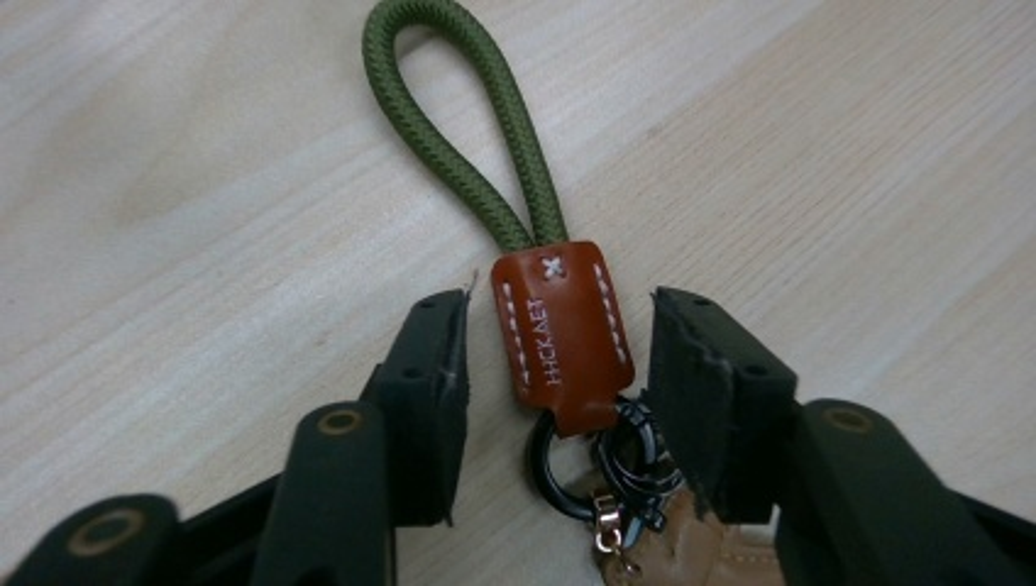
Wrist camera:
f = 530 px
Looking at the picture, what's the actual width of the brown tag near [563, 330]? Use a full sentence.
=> The estimated width of the brown tag near [563, 330] is 0.02 m.
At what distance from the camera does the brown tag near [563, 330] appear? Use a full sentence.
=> The brown tag near [563, 330] is at a depth of 0.11 m.
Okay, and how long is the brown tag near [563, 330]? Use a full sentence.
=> At full length, the brown tag near [563, 330] measures close to 0.04 m.
